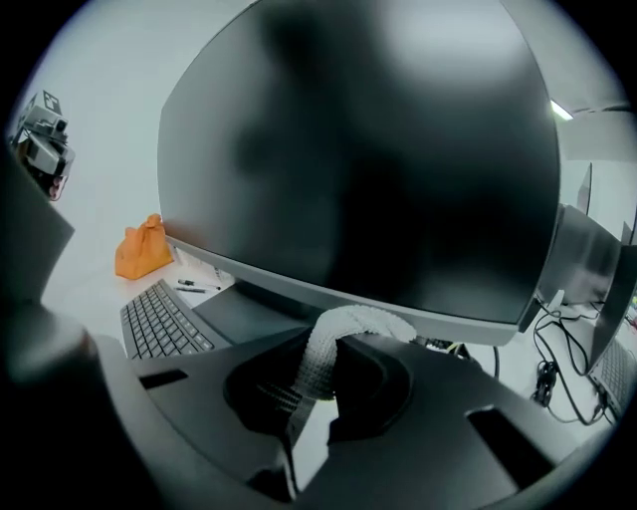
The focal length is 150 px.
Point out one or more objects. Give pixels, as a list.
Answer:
- whitish waffle cloth (347, 323)

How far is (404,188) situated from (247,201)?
10.5 centimetres

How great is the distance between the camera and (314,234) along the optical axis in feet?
0.291

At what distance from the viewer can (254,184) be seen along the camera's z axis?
0.319ft

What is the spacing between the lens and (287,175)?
0.084 metres

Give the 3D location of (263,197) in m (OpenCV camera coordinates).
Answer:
(-0.040, -0.039, 0.097)

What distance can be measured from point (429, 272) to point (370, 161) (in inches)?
2.41

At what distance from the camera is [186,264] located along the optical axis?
1.172 ft

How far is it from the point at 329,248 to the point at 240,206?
82mm

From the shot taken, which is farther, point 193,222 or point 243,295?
point 243,295

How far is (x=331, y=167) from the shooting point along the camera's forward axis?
7.2cm

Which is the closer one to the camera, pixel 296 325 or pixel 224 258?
pixel 224 258

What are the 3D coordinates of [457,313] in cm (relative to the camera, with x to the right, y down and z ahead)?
(7.4, 3.2, 6.3)

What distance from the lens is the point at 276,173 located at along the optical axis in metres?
0.087

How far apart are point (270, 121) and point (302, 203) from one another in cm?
6.1

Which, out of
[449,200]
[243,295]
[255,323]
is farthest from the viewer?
[243,295]

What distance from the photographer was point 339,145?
0.217 ft

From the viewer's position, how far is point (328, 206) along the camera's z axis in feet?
0.260
